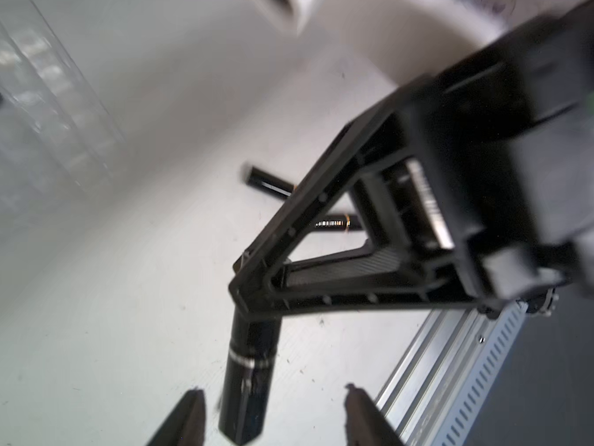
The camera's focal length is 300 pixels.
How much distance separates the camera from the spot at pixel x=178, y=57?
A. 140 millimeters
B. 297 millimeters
B. 297 millimeters

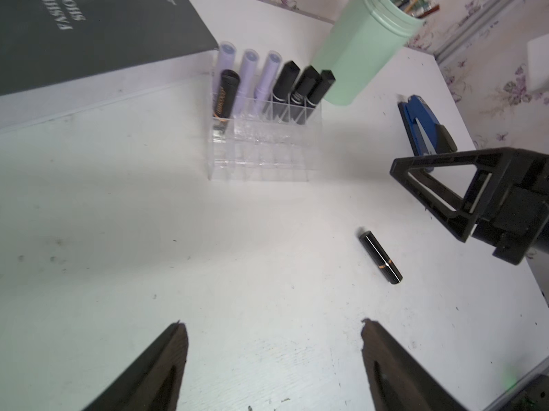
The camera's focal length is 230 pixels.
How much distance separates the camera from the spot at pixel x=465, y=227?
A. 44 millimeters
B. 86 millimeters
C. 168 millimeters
C. 168 millimeters

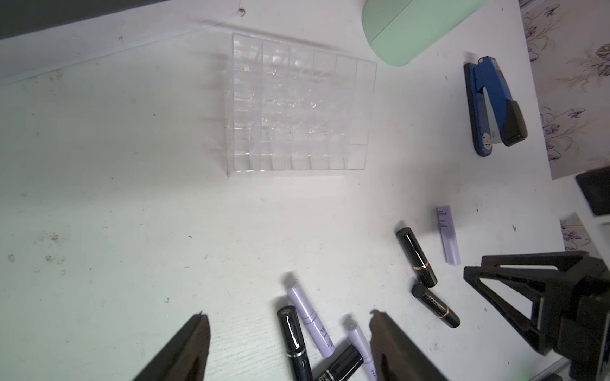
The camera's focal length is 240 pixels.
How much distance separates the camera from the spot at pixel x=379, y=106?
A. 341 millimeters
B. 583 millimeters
A. 341 millimeters

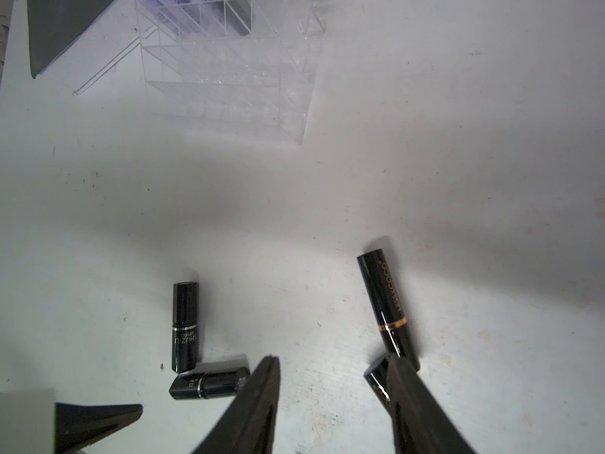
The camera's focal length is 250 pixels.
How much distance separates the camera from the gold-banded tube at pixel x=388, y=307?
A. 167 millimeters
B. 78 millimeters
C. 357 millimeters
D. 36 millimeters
A. 167 millimeters

